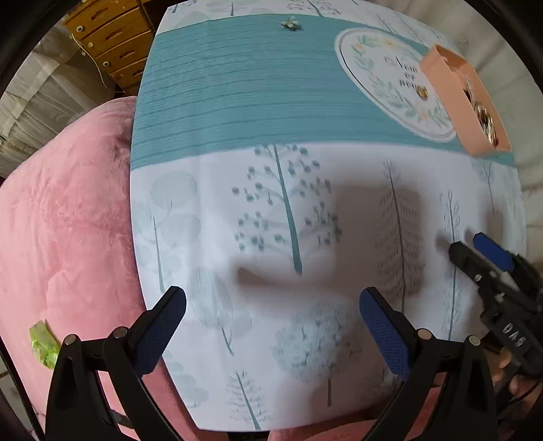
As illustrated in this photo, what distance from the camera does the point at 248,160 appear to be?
16.5cm

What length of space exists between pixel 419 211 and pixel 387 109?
0.113 meters

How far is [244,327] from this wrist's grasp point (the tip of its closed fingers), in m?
0.060

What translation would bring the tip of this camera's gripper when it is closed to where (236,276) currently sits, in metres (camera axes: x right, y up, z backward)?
(-0.027, -0.003, -0.032)

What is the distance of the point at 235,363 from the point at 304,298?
8.9 centimetres

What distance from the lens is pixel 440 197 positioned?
0.169 m

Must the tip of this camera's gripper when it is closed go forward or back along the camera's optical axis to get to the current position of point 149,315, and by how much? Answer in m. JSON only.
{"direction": "back", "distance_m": 0.055}

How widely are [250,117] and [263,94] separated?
0.029 metres

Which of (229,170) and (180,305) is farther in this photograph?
(229,170)

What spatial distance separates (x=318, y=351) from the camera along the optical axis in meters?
0.162

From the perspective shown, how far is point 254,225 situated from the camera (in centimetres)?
16.3

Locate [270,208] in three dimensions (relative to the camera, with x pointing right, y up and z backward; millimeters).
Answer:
(0, 17, -164)

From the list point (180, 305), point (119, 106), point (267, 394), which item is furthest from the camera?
point (119, 106)

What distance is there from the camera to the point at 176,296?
0.322 feet

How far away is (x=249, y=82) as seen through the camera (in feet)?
0.548

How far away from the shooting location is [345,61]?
17.1 centimetres

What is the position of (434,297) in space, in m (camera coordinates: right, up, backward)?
(0.177, -0.073, -0.166)

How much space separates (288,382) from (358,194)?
18.6 cm

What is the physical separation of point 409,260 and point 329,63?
224 millimetres

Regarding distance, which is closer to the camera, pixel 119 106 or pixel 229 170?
pixel 229 170

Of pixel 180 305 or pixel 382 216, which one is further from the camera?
pixel 382 216

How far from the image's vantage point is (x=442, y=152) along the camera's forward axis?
171 mm

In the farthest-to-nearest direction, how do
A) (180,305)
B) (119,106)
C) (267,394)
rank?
(119,106)
(267,394)
(180,305)

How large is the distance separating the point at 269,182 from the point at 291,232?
1.69 inches

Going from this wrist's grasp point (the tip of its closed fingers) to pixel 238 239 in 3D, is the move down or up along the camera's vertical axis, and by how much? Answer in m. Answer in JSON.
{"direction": "up", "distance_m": 0.027}

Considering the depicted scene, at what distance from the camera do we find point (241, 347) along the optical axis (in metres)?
0.161

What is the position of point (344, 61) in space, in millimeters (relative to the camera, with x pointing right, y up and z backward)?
(85, 193, -171)
